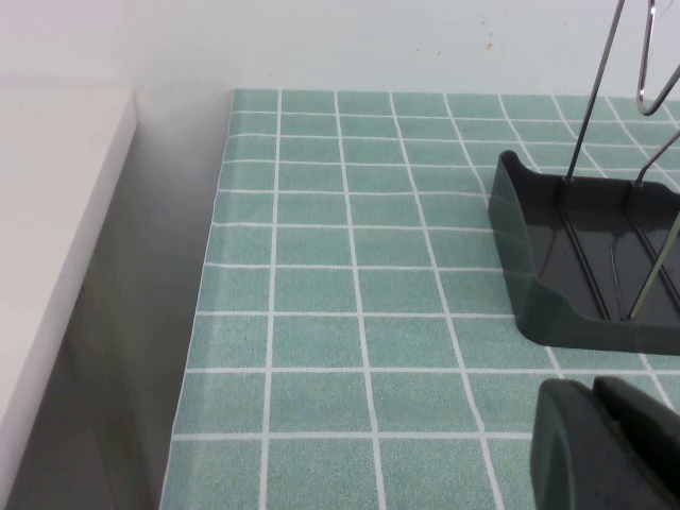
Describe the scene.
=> A green surface with a white grid pattern lies between a white ledge on the left and a pale wall at the back. On the right sits a dark, open container with thin rods sticking up out of it. Part of a black gripper shows in the bottom right corner.
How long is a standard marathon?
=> A standard marathon is about 42.2 kilometres long.
Tell me how far it is between the point near 579,255 and point 408,395. No need to be exact.
=> 17 cm
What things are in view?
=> Gridded mat, dark container, thin rods, white ledge, pale wall, black gripper
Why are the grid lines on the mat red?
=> The grid lines on the mat are actually white.
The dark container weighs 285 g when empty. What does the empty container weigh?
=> 285 g
